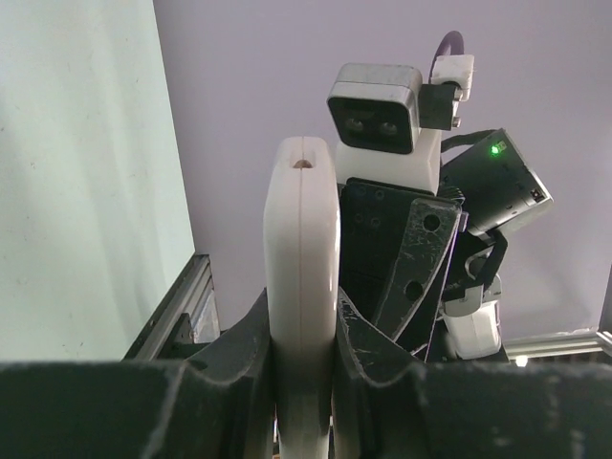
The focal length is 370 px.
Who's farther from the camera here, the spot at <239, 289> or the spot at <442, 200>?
spot at <239, 289>
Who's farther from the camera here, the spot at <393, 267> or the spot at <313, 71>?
spot at <313, 71>
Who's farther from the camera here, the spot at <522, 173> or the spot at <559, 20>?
spot at <559, 20>
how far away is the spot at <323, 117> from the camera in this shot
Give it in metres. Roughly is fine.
0.70
